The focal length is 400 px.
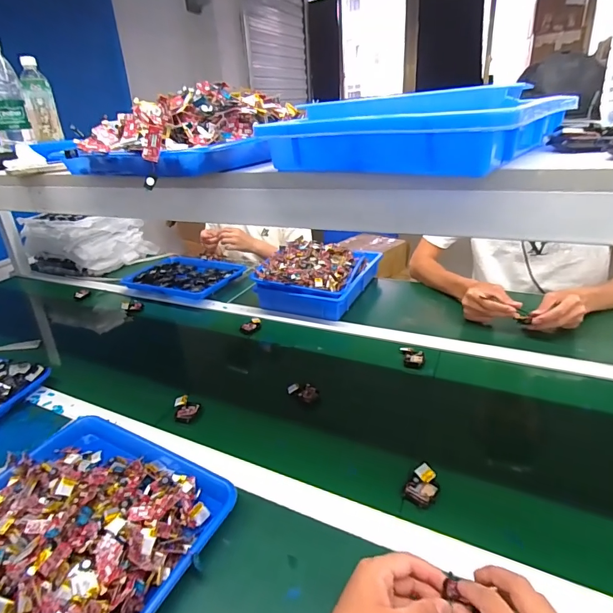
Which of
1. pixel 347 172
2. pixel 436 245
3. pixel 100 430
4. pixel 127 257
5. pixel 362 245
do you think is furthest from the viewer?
pixel 362 245

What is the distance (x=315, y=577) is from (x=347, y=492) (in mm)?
325

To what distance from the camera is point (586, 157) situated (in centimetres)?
31.3

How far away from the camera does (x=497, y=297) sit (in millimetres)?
861

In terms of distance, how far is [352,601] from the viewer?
0.373 meters

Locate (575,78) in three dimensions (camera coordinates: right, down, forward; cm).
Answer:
(46.7, -40.1, 69.1)

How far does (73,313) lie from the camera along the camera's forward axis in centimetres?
133.8

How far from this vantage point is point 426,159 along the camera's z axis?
0.280m

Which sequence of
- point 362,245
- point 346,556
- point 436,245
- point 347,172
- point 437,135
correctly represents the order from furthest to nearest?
1. point 362,245
2. point 436,245
3. point 346,556
4. point 347,172
5. point 437,135

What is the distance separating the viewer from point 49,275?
1.295m

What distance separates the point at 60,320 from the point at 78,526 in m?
1.133

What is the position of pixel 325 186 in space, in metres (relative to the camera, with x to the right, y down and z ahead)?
(0.016, -0.109, 0.350)

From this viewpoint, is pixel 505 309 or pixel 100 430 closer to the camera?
pixel 100 430

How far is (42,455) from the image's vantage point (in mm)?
594

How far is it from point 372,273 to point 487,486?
627mm

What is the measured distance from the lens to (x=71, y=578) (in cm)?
41.5

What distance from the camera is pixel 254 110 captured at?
42.4 cm

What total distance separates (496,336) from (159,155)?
810 millimetres

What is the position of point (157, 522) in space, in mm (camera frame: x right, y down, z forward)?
(-175, 250, 475)

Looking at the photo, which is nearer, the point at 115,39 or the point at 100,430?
the point at 100,430

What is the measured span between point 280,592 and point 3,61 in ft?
3.086

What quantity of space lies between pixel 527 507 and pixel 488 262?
0.661 m

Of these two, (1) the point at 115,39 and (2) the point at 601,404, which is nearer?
(2) the point at 601,404
